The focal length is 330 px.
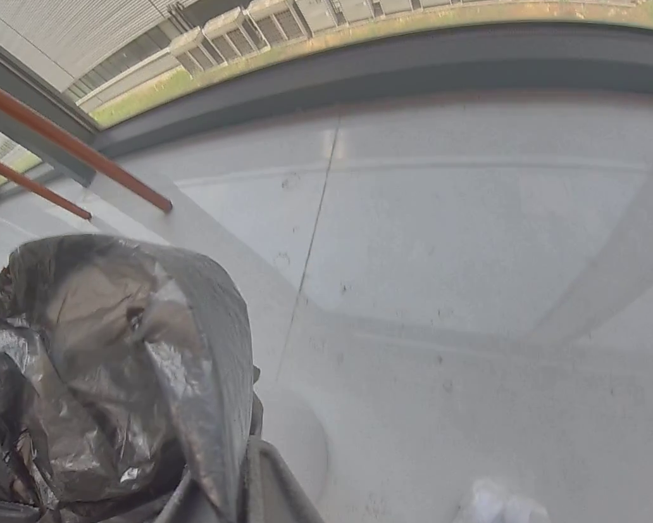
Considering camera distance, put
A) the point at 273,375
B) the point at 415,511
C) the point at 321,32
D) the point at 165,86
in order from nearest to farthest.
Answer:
the point at 415,511, the point at 273,375, the point at 321,32, the point at 165,86

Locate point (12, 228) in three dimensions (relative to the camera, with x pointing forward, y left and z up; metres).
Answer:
(0.986, 1.312, 0.160)

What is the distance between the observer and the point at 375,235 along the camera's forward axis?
42.2 centimetres

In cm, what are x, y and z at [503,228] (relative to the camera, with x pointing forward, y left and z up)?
(37.1, -20.6, 3.7)

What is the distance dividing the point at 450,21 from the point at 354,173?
0.284m

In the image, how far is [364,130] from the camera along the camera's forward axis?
0.498m

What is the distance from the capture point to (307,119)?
55.3 cm

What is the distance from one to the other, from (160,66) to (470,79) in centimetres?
59.0

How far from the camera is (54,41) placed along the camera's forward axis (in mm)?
491

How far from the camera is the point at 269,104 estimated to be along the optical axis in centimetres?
56.1

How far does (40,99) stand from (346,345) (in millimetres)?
961

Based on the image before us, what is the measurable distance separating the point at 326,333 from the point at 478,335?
0.169m

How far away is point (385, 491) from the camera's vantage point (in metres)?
0.298

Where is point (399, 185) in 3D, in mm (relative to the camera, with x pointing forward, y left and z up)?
(439, -98, 99)

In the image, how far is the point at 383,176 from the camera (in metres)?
0.453

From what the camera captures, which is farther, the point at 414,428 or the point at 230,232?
the point at 230,232

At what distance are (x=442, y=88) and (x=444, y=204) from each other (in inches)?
7.81

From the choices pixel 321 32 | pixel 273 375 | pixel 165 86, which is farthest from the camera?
pixel 165 86

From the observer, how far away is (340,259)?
1.399ft

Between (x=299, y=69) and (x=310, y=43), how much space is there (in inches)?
1.94

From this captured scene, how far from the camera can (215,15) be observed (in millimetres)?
471

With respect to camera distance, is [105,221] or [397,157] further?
[105,221]
